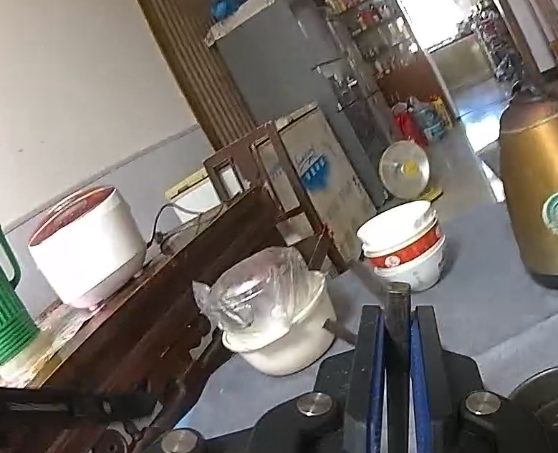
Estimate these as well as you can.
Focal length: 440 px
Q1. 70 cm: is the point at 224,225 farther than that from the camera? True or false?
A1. True

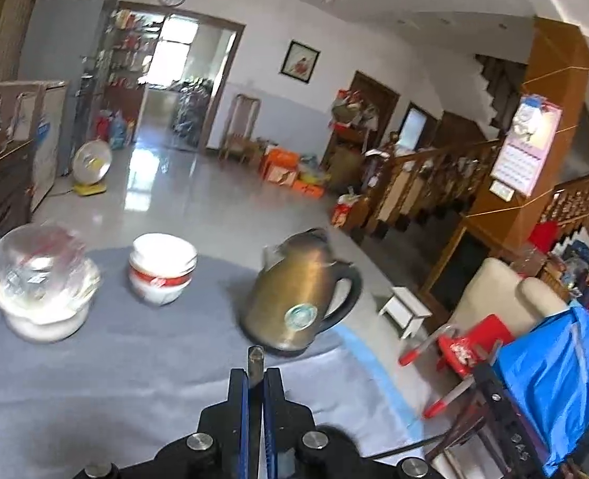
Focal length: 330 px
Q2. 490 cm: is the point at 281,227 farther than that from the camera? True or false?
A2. False

